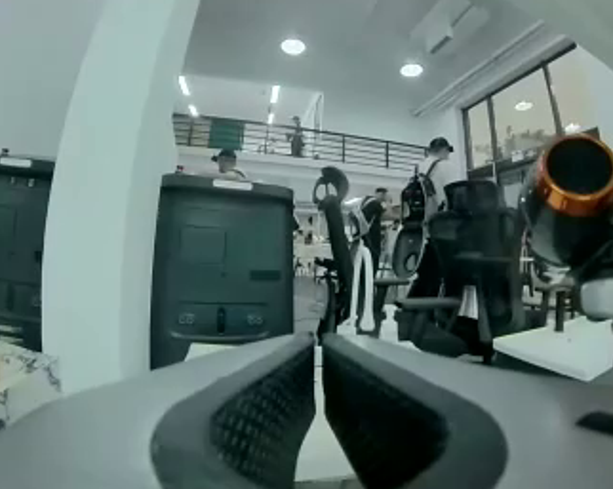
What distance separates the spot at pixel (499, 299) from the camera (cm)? From the lens, the spot at pixel (499, 299) is about 127.6 centimeters away.
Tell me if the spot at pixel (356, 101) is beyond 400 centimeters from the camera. Yes.
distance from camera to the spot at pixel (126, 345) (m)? The distance from the camera to the spot at pixel (126, 345) is 0.669 meters.
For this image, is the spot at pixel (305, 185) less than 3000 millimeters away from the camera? No.
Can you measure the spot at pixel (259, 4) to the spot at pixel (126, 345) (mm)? Straight-line distance, the spot at pixel (259, 4) to the spot at pixel (126, 345): 6199 millimeters.
